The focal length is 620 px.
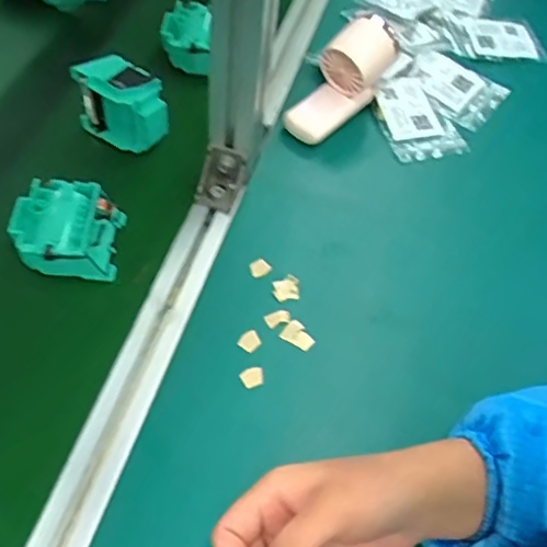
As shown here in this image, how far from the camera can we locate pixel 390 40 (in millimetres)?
550

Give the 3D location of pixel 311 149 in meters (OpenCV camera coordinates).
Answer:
(0.037, -0.121, 0.605)

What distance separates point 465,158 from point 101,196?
0.34 metres

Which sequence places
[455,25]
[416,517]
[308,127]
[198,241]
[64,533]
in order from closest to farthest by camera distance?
[416,517]
[64,533]
[198,241]
[308,127]
[455,25]

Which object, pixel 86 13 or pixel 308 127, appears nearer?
pixel 308 127

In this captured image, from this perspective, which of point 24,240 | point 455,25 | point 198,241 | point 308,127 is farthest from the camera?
point 455,25

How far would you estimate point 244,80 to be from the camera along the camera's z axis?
475mm

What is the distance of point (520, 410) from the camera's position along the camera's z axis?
15.67 inches

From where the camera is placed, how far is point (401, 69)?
630 mm

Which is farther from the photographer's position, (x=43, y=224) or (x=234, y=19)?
(x=43, y=224)

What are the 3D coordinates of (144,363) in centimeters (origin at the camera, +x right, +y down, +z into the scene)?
(-9.8, 6.8, 46.4)

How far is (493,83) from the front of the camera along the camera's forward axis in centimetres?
64.4

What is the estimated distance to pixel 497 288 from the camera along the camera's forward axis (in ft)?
2.14

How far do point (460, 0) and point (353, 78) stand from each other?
0.22 meters

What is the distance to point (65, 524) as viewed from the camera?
40.0cm

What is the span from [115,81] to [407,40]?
0.33 meters

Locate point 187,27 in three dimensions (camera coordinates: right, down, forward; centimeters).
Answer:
(-8.7, -24.9, 62.3)

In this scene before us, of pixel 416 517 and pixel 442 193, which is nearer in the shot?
pixel 416 517

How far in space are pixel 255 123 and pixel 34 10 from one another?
1.150 ft

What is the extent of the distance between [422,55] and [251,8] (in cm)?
28.3

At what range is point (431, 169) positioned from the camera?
599mm

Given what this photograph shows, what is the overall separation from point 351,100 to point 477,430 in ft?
1.10

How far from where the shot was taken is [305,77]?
0.64 m
